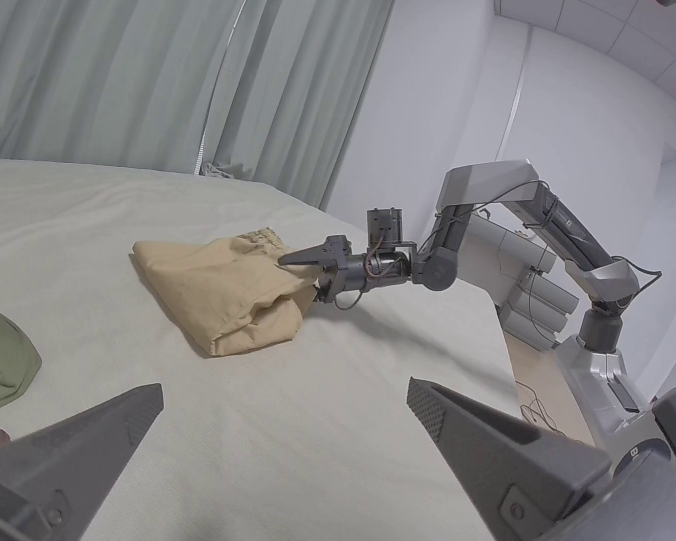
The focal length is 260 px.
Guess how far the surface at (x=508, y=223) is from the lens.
approximately 2.367 metres

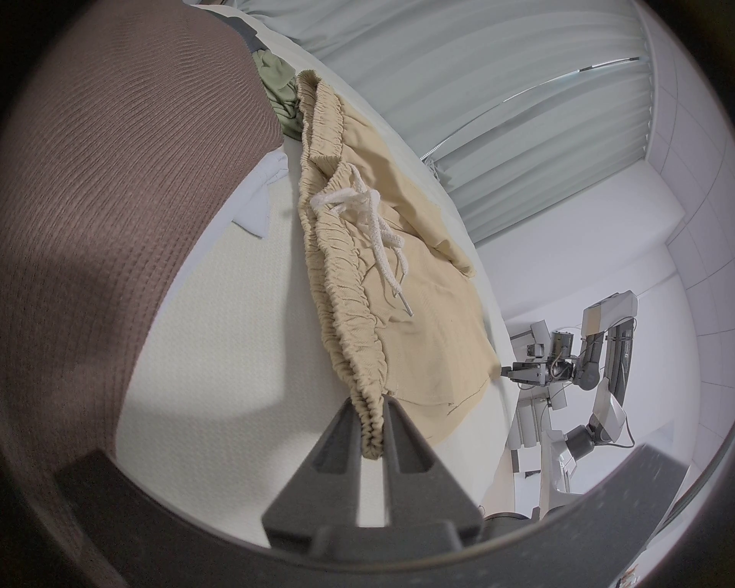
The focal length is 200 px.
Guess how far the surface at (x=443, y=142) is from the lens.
approximately 1.060 metres

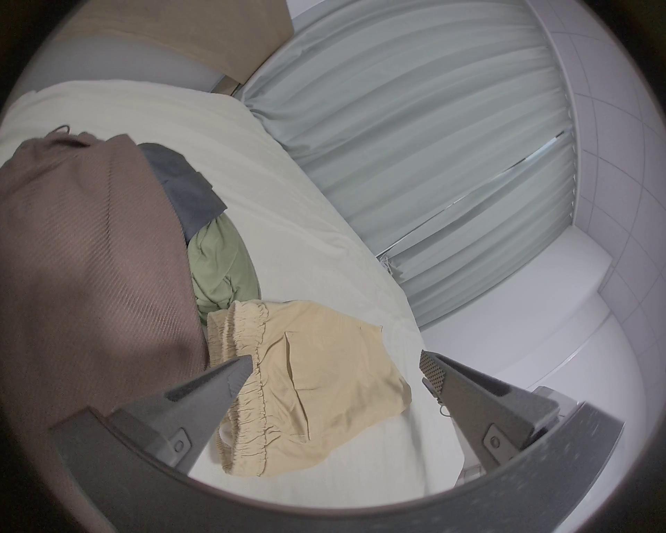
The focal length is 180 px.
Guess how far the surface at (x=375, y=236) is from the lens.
approximately 1.317 metres

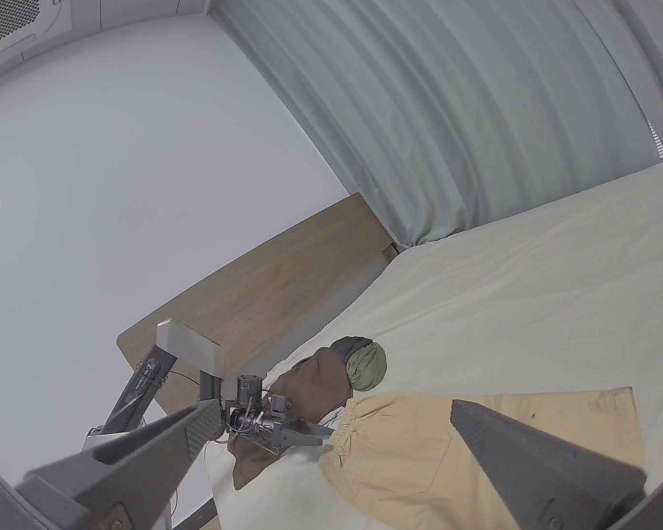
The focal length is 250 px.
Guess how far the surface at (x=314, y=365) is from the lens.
approximately 0.683 metres

